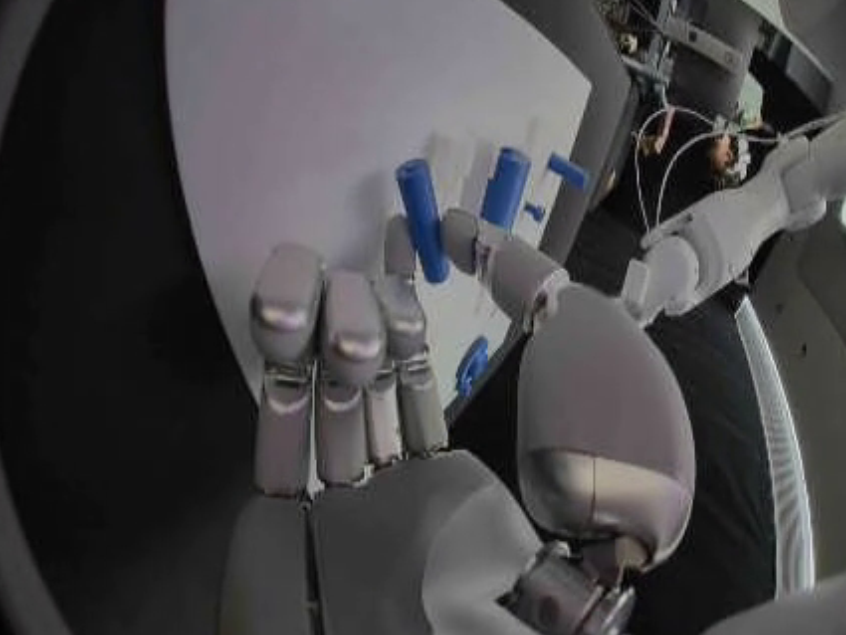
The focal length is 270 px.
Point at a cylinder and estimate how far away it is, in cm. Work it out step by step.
Pixel: (504, 184)
Edges: (487, 183), (524, 193)
Size in pixels = sqrt((524 - 487)^2 + (193 - 183)^2) = 38 px
Real size: about 2.4 cm
Depth = focal length * real size / size in pixels = 270 * 2.4 / 38 = 17.1 cm
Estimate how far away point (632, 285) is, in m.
0.323
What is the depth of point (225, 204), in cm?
6.9
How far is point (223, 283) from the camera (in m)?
0.079
